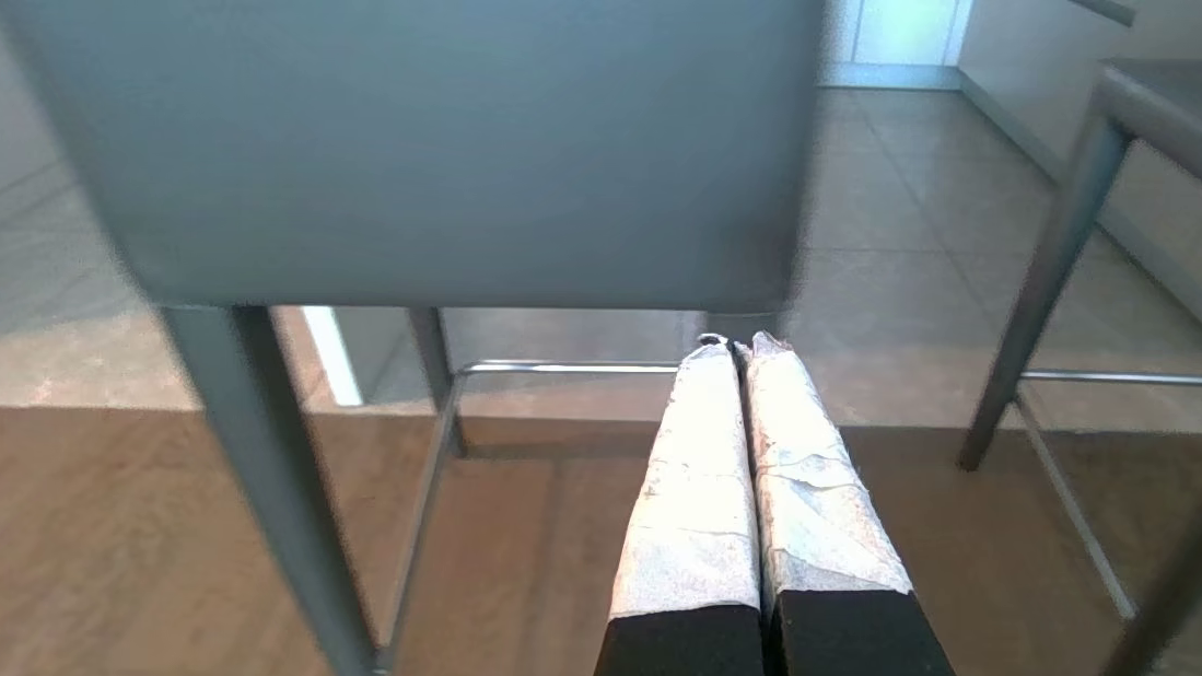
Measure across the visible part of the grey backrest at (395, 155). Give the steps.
True size ≈ 36.1 cm
Endpoints: (70, 155), (807, 155)
Apparent size = 807 − 70 = 737 px
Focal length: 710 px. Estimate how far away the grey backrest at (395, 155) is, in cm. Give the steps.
Depth = focal length × true size / apparent size = 710 × 36.1 / 737 = 34.8 cm
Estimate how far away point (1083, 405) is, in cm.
117.2
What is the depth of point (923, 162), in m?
1.95
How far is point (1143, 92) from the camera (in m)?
0.65
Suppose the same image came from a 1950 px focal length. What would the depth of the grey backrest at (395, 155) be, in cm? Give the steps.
Depth = focal length × true size / apparent size = 1950 × 36.1 / 737 = 95.5 cm
